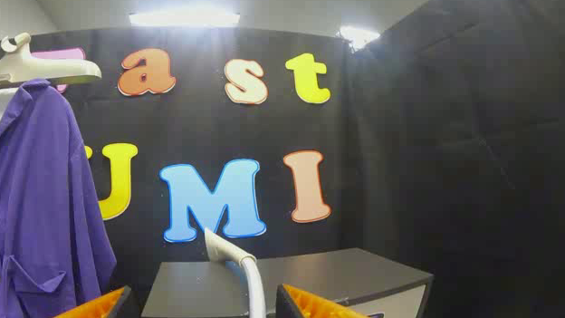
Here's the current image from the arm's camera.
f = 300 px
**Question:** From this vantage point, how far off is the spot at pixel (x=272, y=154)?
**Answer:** 111 cm

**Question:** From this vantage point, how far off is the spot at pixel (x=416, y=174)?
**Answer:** 96 cm

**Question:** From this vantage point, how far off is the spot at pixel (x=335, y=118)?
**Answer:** 123 cm

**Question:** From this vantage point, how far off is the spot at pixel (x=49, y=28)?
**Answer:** 223 cm

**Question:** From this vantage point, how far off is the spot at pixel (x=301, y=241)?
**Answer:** 107 cm

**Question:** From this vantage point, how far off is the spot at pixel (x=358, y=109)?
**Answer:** 124 cm

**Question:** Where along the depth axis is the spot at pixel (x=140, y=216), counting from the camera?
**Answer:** 89 cm

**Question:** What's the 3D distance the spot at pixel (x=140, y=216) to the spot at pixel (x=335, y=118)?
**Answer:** 87 cm

